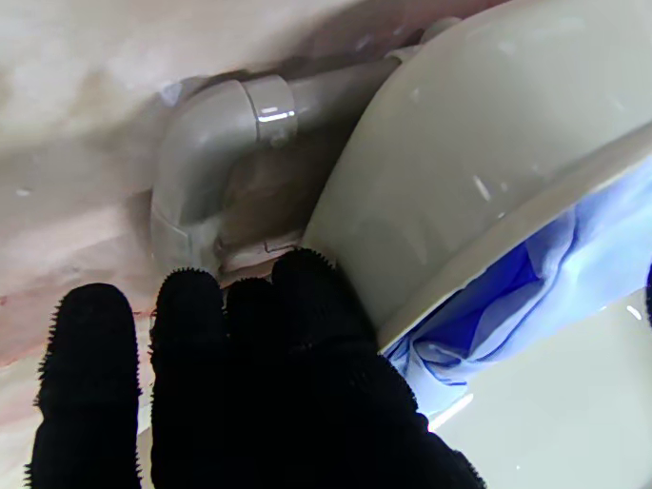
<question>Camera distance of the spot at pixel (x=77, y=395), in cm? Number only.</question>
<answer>9.3</answer>
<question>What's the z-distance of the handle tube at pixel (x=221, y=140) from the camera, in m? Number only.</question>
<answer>0.129</answer>
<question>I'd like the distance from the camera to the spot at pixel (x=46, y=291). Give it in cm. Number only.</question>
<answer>16.4</answer>
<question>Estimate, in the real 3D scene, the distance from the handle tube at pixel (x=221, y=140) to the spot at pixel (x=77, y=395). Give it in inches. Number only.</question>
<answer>2.7</answer>
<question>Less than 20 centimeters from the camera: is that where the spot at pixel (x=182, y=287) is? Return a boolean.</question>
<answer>True</answer>
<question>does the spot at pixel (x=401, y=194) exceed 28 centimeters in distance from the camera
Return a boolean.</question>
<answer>False</answer>
